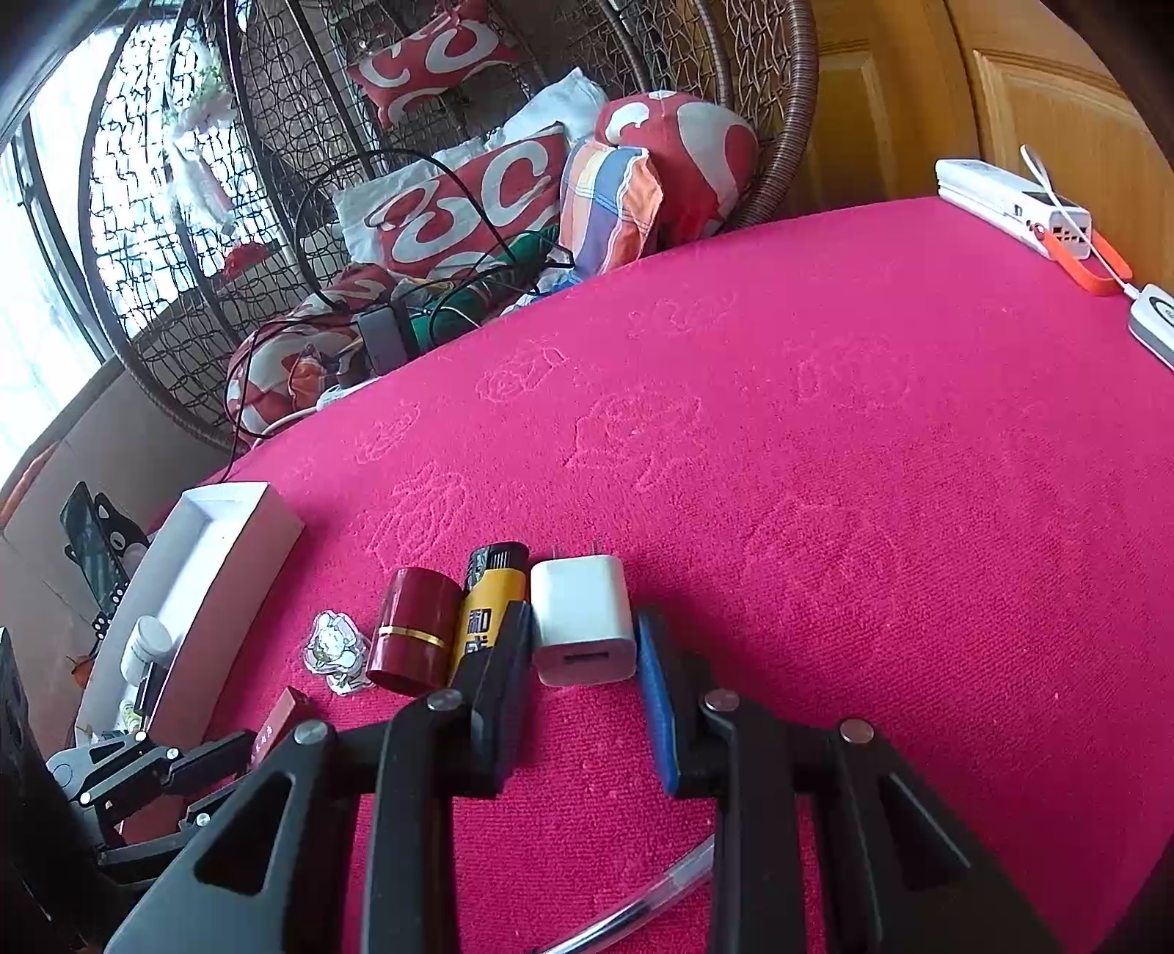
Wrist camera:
The span of the white USB charger @ (x=577, y=594) along its longest direction is 4 centimetres.
The estimated depth of the white USB charger @ (x=577, y=594) from the camera is 12 centimetres.
